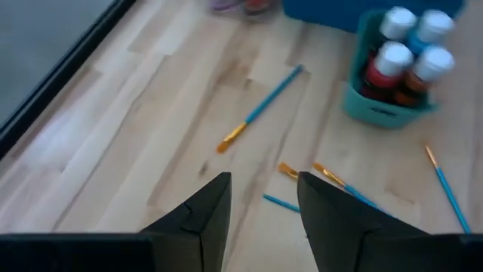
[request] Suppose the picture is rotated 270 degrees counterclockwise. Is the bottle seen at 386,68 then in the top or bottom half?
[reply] bottom
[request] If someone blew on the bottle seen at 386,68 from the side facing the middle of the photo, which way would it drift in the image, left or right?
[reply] right
